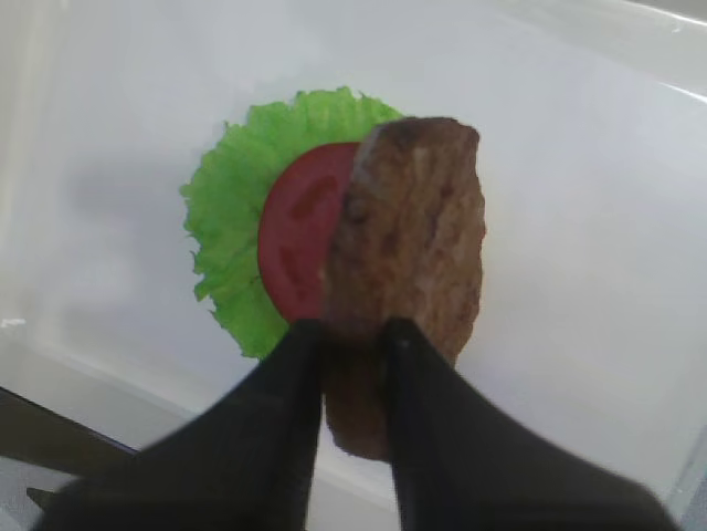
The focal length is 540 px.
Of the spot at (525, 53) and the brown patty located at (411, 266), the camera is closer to the brown patty located at (411, 266).
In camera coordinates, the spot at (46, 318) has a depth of 27.8cm.
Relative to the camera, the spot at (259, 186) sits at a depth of 21.8cm.
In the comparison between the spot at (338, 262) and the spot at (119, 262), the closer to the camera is the spot at (338, 262).
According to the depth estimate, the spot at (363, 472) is 24.9cm from the camera.
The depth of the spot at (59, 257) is 27.0cm.
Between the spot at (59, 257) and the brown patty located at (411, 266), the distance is 21.8cm.
